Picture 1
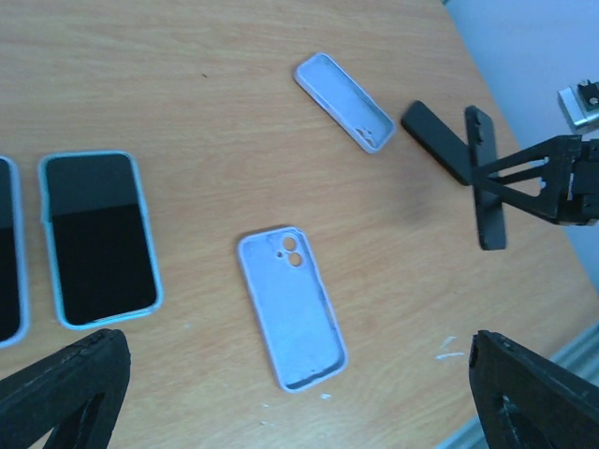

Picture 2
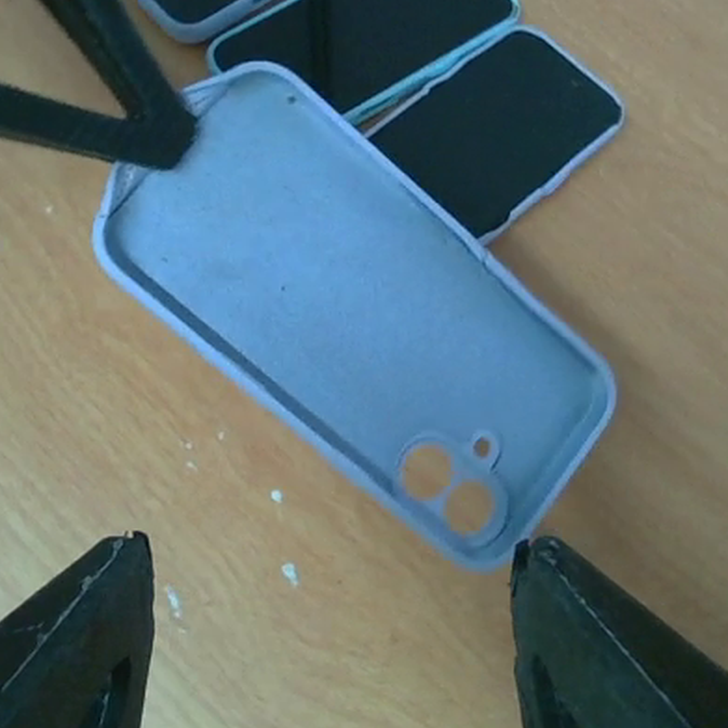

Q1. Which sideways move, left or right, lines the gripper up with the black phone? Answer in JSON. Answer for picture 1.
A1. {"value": "left"}

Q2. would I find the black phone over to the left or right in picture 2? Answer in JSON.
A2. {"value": "right"}

